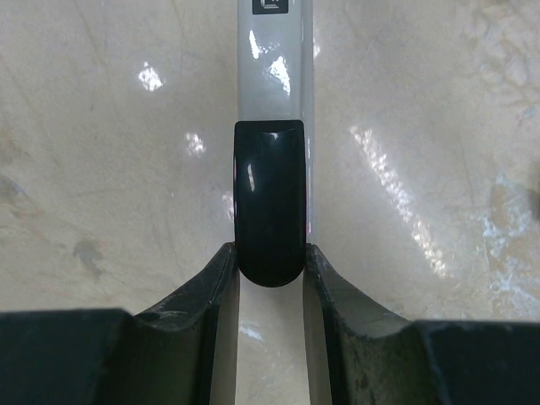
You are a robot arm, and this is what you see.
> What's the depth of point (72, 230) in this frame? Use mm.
188
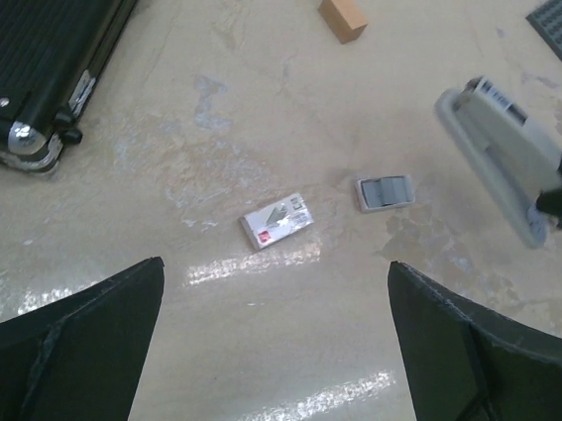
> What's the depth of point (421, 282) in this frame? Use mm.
117
